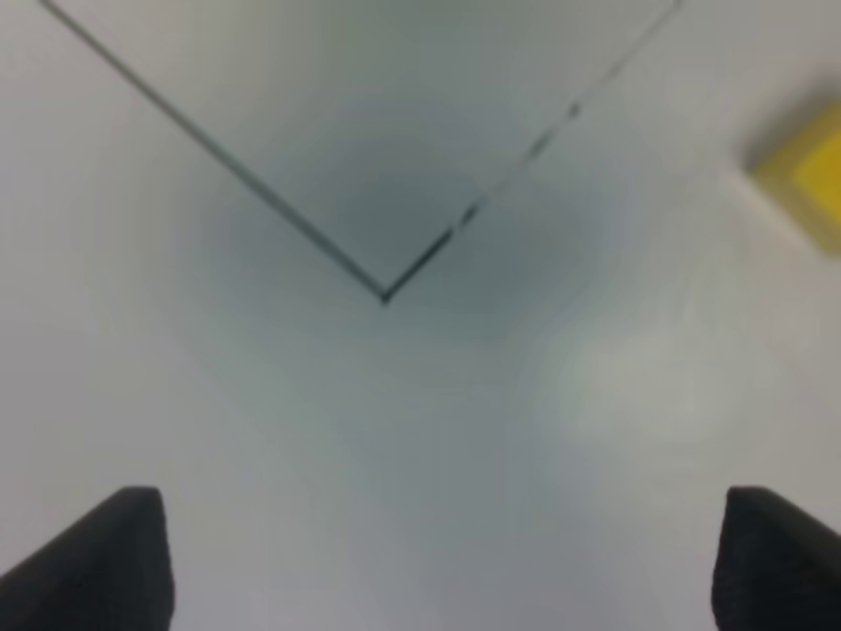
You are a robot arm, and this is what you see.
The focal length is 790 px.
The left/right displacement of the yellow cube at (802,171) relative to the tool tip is 12.2 cm to the right.
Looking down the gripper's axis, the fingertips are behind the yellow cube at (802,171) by 16.3 cm.
